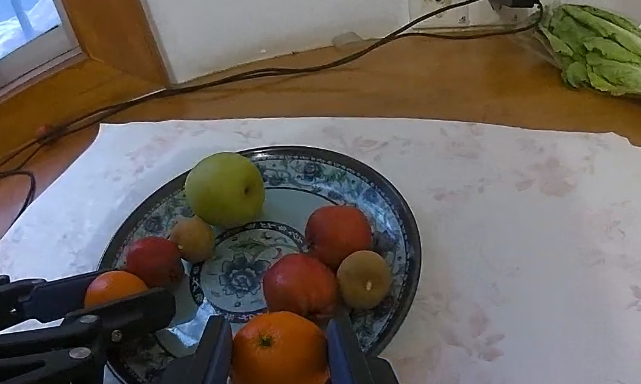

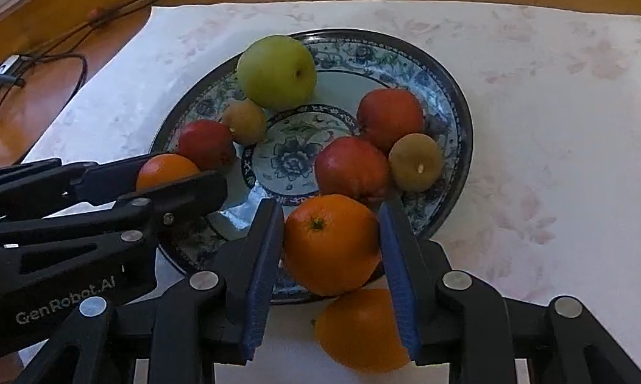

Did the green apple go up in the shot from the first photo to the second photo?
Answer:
Yes.
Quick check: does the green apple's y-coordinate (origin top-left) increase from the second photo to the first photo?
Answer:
Yes.
